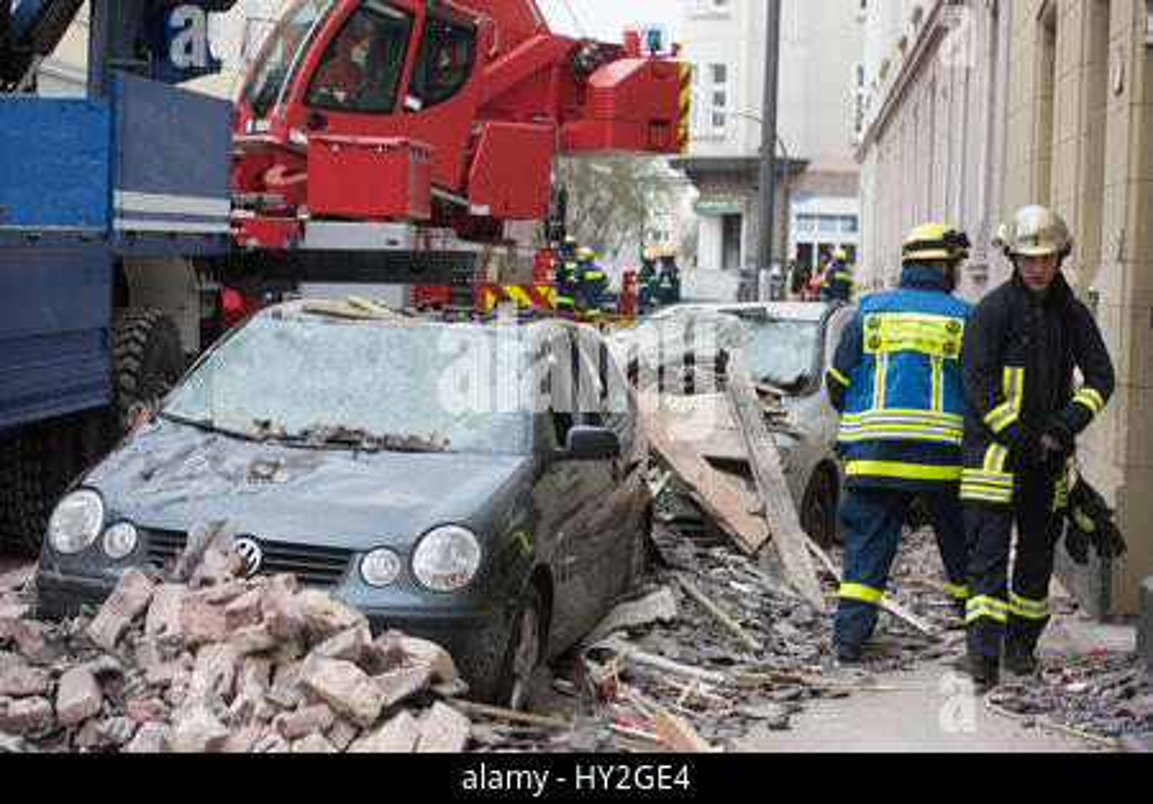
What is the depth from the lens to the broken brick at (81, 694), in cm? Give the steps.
Edge pixels: (78, 664), (78, 724)
Real span parallel to the image plane ≈ 17.5 cm
Span in pixels = 724 − 664 = 60 px
Focal length ≈ 1610 px
Distance = focal length × real span / span in pixels = 1610 × 17.5 / 60 = 469.6 cm
